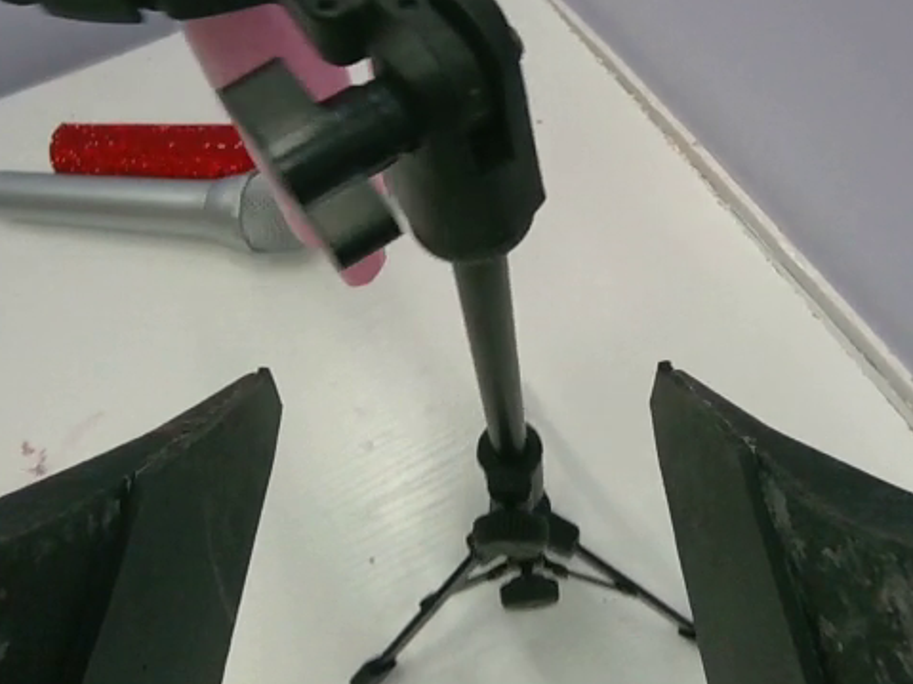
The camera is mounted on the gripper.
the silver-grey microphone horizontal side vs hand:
left
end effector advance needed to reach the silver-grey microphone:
9.2 inches
